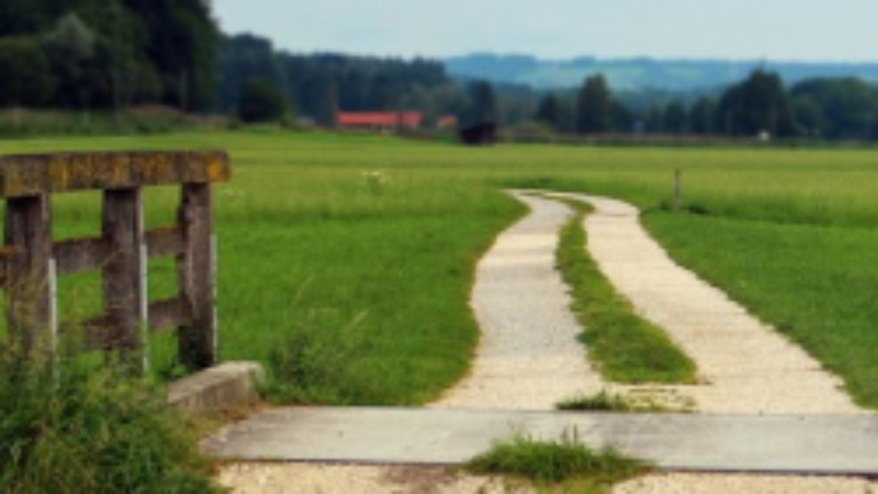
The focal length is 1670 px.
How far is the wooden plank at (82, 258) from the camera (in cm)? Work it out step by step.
Endpoints: (53, 258), (113, 248)
Real size ≈ 32.2 cm
Size in pixels = sqrt((113 - 53)^2 + (258 - 248)^2) = 61 px
Distance from the camera = focal length * real size / size in pixels = 1670 * 32.2 / 61 = 881.5 cm
